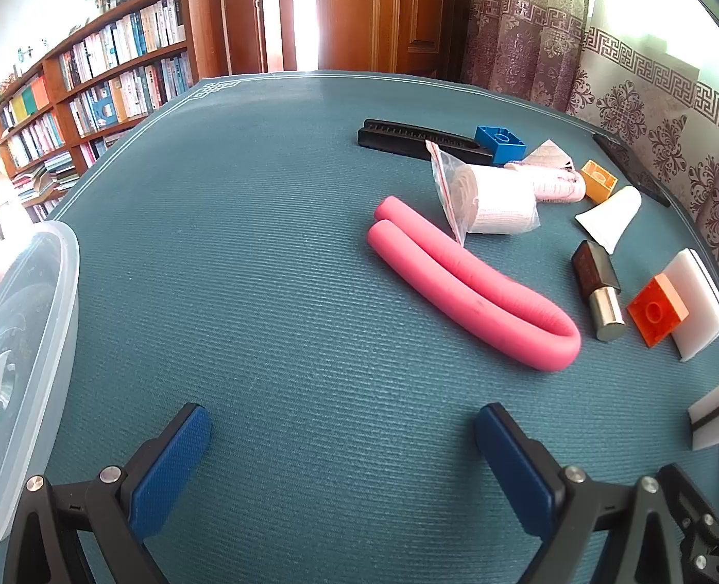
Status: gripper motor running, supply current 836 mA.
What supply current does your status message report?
836 mA
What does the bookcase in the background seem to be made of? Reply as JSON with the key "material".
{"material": "wood"}
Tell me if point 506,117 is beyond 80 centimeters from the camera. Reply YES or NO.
NO
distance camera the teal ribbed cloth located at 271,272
14.6 centimeters
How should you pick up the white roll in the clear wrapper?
Grip gently around the roll, not the loose wrapper.
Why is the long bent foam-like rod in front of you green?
The long bent rod is actually pink, not green.
